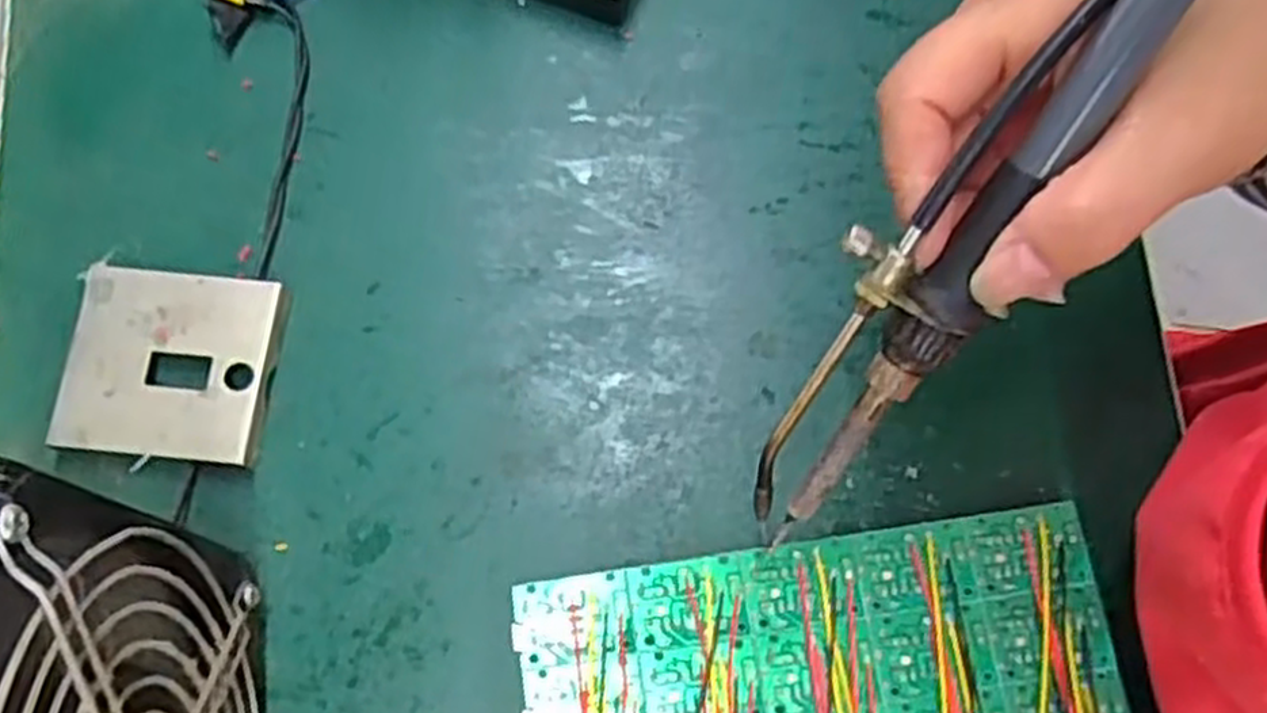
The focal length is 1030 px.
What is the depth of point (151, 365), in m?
0.34
